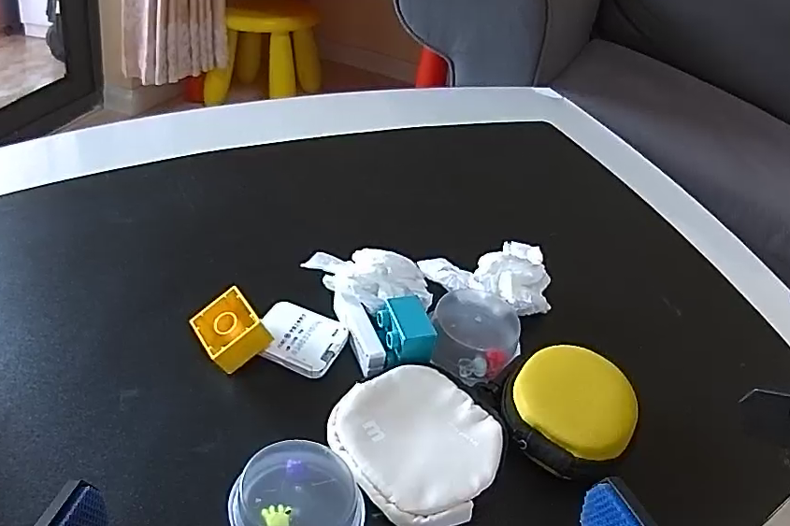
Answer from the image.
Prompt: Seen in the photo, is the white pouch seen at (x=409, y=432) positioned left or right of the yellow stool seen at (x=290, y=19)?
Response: right

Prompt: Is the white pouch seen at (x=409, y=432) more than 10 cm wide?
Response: no

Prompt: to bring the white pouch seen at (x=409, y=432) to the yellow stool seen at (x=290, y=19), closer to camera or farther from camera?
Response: farther

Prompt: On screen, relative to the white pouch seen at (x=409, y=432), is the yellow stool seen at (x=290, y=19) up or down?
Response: up

